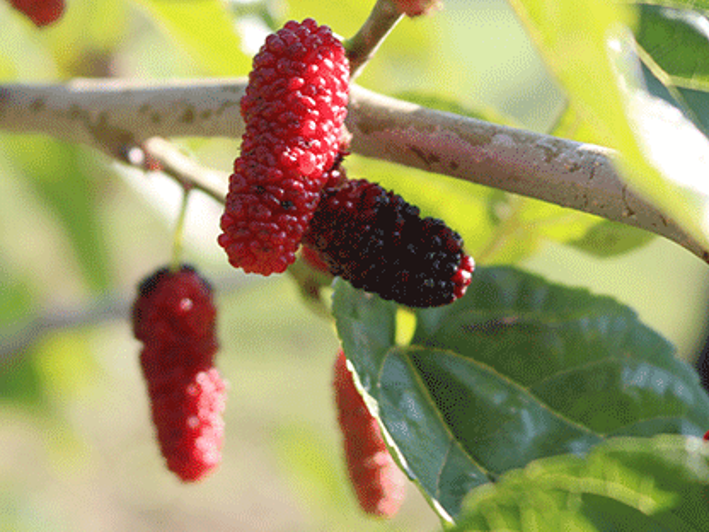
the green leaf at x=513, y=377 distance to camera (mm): 158
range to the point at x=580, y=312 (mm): 158
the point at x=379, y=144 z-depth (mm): 137
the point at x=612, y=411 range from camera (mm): 154
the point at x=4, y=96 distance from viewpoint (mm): 171
